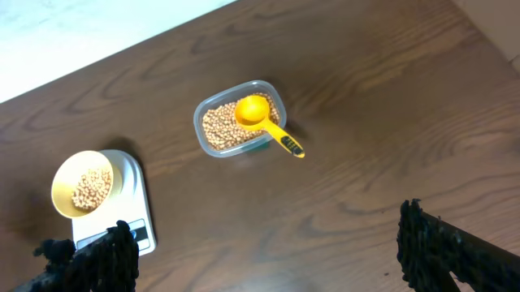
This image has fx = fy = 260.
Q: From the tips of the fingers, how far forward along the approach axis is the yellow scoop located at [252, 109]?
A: 0.394 meters
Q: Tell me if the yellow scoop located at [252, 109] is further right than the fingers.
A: nope
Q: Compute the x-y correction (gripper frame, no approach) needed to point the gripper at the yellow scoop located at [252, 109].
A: 0.012 meters left; 0.071 meters down
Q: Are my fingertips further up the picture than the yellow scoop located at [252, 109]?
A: nope
